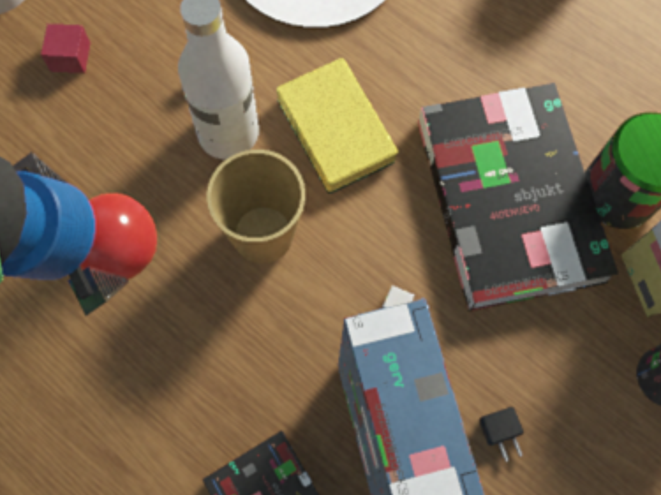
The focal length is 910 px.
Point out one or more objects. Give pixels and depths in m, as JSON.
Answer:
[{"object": "box", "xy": [413, 439], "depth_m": 0.613}, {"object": "cup", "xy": [258, 203], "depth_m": 0.854}]

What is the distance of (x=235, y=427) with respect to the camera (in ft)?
2.660

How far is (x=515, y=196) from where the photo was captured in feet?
2.750

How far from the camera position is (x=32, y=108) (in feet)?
2.930

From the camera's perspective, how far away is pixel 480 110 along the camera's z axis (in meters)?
0.862

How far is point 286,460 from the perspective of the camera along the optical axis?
777 millimetres
